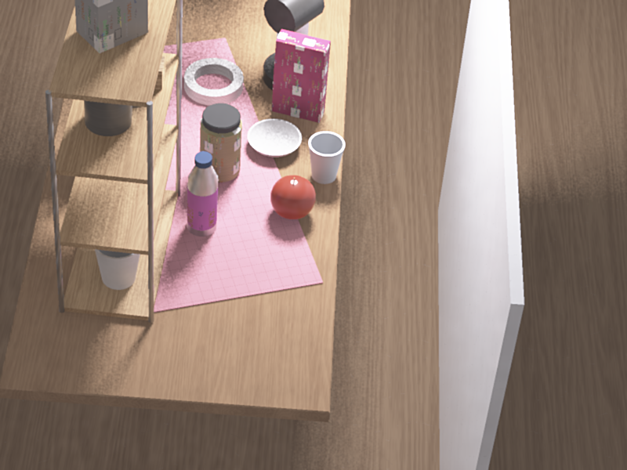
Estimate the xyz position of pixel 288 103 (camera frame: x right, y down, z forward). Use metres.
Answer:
(-0.047, -0.249, 3.279)

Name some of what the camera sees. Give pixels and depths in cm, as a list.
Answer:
- box [300, 75]: 322.4 cm
- cup [325, 156]: 311.5 cm

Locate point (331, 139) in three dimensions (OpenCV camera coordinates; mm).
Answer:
(32, -173, 3165)

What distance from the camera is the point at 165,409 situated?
2.82m

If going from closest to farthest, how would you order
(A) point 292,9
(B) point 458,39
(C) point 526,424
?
(A) point 292,9 → (C) point 526,424 → (B) point 458,39

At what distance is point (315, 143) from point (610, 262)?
41.70 inches

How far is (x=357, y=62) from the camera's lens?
4.39 metres

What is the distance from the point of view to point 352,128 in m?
4.21

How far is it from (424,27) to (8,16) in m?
1.07

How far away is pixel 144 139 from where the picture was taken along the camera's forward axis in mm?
2746

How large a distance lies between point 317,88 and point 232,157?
0.769ft

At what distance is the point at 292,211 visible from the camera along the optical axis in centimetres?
305.9

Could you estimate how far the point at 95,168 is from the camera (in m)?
2.69

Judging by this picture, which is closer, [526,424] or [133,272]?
[133,272]

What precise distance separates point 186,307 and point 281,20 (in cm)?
61.2

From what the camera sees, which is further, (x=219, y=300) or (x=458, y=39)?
(x=458, y=39)

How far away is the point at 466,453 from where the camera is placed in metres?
3.03

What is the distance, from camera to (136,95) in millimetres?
2581
